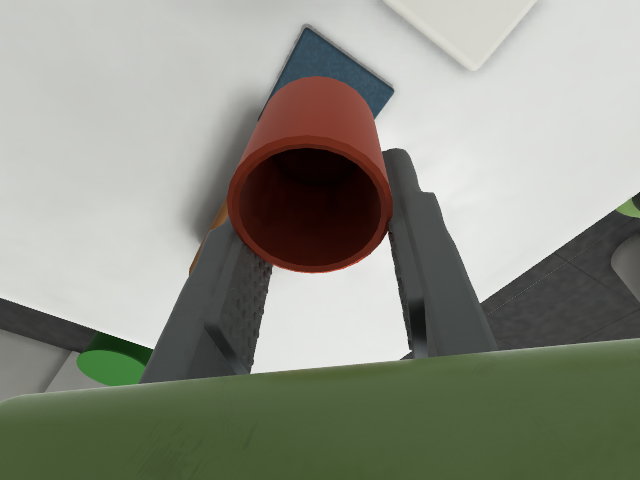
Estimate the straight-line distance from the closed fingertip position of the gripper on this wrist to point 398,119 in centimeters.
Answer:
9.4

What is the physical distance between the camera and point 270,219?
0.372 feet

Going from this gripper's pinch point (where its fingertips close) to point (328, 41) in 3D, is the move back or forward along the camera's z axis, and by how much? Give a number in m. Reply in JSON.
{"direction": "forward", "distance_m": 0.044}

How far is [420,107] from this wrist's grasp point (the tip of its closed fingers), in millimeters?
100

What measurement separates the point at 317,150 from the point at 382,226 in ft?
0.169

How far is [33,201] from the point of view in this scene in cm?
26.2

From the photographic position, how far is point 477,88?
20.0cm

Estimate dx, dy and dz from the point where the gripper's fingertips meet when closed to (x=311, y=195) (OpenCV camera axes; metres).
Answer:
(-0.006, 0.010, -0.008)

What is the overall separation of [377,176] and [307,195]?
0.179 feet

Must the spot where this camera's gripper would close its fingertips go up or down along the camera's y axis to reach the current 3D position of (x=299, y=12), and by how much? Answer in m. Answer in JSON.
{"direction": "up", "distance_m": 0.090}

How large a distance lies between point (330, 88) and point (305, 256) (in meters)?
0.053

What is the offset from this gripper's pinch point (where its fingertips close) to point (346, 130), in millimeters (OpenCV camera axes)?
(4, 0, -57)

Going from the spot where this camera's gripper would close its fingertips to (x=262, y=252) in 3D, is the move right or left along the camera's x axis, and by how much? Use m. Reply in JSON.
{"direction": "left", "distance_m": 0.020}

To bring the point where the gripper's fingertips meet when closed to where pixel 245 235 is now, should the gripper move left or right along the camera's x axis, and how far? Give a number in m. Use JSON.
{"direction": "left", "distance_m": 0.024}

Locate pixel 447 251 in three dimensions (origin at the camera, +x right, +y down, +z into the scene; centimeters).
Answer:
(2.8, 0.3, 7.8)

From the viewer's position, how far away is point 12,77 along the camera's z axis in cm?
20.6

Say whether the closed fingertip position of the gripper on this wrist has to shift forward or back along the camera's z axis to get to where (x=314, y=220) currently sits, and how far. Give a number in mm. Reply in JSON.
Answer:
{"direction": "back", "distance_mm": 20}

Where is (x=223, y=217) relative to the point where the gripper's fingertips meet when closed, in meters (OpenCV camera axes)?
(-0.063, 0.013, 0.073)

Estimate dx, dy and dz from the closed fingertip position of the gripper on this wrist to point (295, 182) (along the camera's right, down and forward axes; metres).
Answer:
(-0.013, 0.004, -0.004)

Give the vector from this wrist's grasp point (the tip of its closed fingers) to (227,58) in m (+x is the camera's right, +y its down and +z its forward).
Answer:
(-0.054, -0.074, 0.051)
